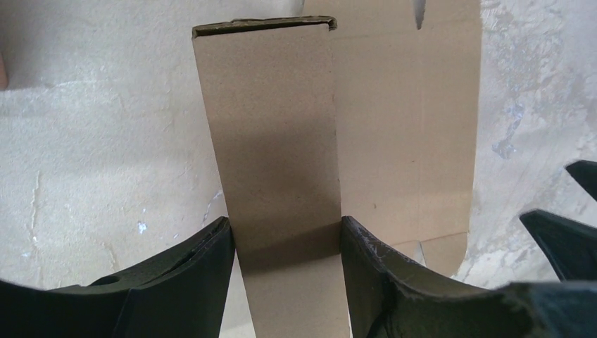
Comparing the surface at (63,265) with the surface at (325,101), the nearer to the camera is the surface at (325,101).
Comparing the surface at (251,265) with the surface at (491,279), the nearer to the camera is the surface at (251,265).
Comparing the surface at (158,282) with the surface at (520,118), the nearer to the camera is the surface at (158,282).
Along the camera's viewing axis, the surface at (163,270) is 8.0 centimeters out.
